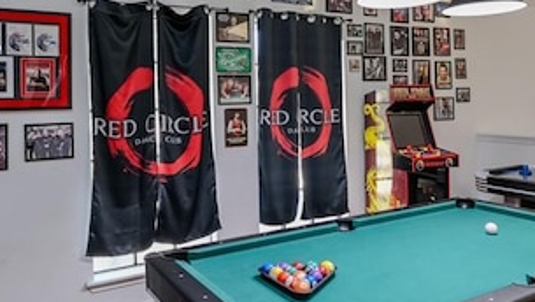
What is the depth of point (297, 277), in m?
1.833
